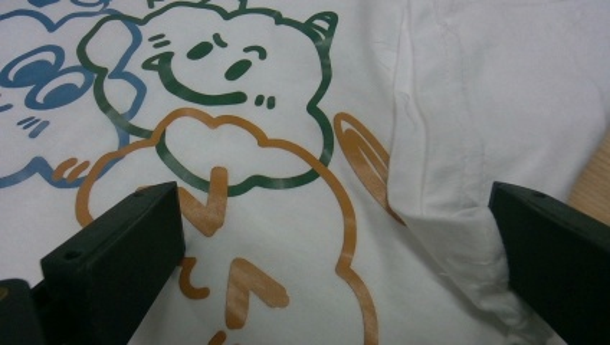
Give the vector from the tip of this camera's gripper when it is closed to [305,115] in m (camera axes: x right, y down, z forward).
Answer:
(-0.008, -0.028, 0.007)

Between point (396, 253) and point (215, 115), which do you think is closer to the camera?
point (396, 253)

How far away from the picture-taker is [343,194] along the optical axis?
105mm

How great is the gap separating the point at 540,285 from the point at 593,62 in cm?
12.0

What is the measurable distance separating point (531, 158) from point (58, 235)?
0.531ft

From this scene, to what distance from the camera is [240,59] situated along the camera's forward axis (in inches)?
5.24

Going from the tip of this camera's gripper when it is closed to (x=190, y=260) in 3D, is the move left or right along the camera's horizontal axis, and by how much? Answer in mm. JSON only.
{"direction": "left", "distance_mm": 44}

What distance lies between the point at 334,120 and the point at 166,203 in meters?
0.068

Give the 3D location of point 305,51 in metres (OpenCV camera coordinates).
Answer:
(0.001, -0.053, 0.135)

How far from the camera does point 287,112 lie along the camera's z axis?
0.121m

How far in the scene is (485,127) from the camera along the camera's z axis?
0.117m

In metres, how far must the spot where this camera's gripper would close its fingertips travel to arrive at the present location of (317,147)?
0.016

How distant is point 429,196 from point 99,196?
106 millimetres

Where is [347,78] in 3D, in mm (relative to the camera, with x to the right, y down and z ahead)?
(18, -39, 128)

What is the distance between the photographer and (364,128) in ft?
0.384

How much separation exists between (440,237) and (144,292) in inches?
2.82

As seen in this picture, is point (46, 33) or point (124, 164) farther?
point (46, 33)

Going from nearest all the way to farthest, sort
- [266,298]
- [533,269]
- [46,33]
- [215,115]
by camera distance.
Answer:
[533,269]
[266,298]
[215,115]
[46,33]

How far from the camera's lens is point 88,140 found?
0.115 m

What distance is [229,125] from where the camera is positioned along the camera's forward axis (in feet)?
0.386

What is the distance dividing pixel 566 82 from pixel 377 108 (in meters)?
0.080

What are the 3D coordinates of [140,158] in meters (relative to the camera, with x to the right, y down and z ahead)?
(-0.059, -0.005, 0.111)

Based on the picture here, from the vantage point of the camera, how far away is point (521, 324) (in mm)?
74

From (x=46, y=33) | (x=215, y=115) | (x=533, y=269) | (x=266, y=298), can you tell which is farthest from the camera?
(x=46, y=33)

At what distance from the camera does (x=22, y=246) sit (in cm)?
9.7

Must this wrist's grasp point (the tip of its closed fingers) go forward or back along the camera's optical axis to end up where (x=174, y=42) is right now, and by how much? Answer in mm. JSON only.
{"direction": "forward", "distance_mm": 26}

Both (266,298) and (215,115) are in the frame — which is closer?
(266,298)
